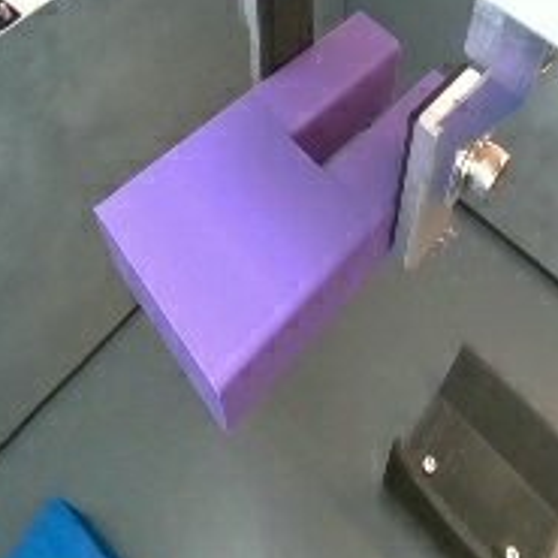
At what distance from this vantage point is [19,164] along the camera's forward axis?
411 millimetres

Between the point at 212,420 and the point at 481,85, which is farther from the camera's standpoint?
the point at 212,420

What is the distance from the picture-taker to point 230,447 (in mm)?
408

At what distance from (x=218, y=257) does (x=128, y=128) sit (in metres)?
0.37

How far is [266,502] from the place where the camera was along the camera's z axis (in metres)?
0.39

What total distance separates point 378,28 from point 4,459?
0.42m

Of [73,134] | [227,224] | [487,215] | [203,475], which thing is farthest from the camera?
[487,215]

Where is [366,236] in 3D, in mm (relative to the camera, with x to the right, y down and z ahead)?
(24, -9, 125)

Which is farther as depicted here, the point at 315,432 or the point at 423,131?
the point at 315,432

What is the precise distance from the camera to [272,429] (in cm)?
41.1

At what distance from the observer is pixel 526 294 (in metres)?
0.44

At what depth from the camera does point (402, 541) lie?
36.4 cm

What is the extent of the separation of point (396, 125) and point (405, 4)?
0.42 metres

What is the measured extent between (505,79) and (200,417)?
0.37 metres

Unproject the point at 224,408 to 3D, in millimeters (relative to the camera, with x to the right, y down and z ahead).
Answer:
(-12, 22, 110)

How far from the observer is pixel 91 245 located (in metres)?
0.44

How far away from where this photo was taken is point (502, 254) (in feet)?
1.51

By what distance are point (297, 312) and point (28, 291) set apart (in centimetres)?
37.7

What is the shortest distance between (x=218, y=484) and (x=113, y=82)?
285 millimetres

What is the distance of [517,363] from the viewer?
0.41m

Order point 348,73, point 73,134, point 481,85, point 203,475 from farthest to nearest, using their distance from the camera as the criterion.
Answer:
point 73,134 > point 203,475 > point 348,73 > point 481,85

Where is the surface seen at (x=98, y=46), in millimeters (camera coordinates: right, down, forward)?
(-162, -157, 431)
